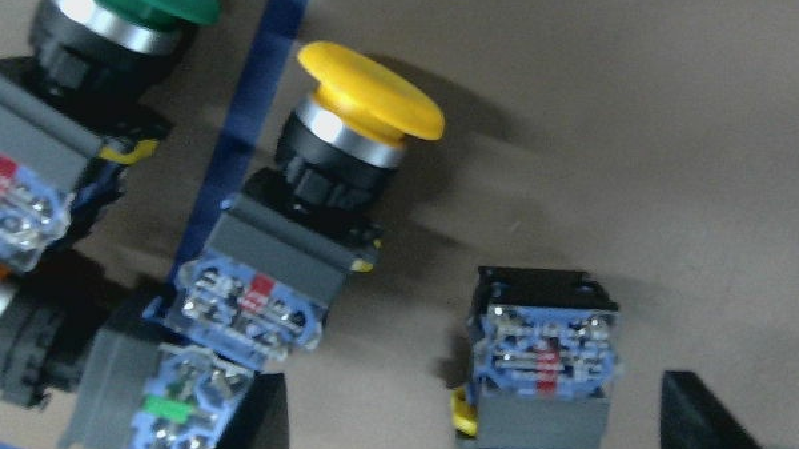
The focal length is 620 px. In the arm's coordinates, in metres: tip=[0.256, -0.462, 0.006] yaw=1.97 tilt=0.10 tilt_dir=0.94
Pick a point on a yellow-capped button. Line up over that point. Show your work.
Yellow-capped button: pixel (382, 107)
Where the gripper would land: (474, 370)
Error right in the image ≈ -0.023 m
Error up in the image ≈ 0.072 m
Image right, in the arm's axes = (cos(yaw), sin(yaw)) = (cos(1.97), sin(1.97)) = (-0.389, 0.921)
Image up, in the arm's axes = (-sin(yaw), cos(yaw)) = (-0.921, -0.389)
Move = error right · image right + error up · image up = -0.023 · (-0.389, 0.921) + 0.072 · (-0.921, -0.389) = (-0.057, -0.049) m
Target = tip + move = (0.256, -0.462) + (-0.057, -0.049) = (0.199, -0.511) m
Length of the move = √((-0.057)² + (-0.049)²) = 0.075 m
Lined up before moving (within 0.02 m)? 0.075 ≥ 0.02, so no
